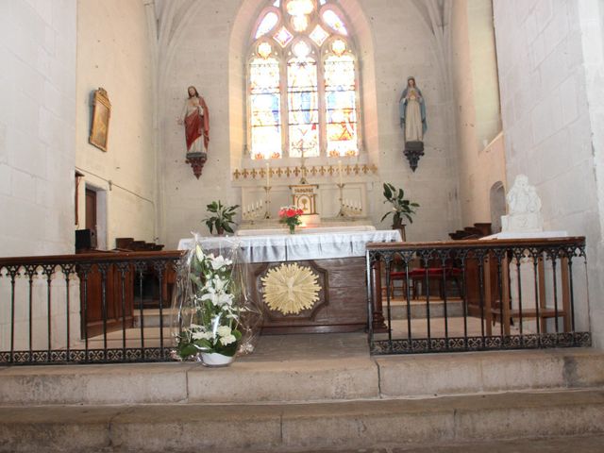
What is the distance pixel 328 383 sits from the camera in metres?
3.83

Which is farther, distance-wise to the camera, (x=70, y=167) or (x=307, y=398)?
(x=70, y=167)

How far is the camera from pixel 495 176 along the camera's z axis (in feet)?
32.3

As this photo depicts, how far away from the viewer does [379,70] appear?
12852 mm

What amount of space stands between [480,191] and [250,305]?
742 cm

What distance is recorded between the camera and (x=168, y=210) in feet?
41.3

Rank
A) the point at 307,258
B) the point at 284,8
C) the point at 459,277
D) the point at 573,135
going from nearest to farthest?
1. the point at 573,135
2. the point at 307,258
3. the point at 459,277
4. the point at 284,8

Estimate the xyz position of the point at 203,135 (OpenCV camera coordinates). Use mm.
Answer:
(-2101, -1940, 12352)

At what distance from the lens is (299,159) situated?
12992 mm

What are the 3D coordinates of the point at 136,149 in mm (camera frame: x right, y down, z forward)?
(-3250, -1509, 11375)

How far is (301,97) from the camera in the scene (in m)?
13.5

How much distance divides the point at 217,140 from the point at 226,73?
1.54 metres

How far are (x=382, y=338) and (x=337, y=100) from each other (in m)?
9.02

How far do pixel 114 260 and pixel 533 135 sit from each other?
12.5ft

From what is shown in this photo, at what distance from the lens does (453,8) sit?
40.2 ft

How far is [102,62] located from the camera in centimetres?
965

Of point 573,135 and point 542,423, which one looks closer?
point 542,423

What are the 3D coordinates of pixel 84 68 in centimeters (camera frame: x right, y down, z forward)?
(-334, -243, 891)

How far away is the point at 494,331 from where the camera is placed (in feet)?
18.4

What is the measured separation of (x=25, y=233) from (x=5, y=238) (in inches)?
11.5

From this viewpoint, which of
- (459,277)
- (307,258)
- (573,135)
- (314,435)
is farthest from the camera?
(459,277)

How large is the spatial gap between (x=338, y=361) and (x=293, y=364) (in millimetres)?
312

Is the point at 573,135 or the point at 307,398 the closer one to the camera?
the point at 307,398
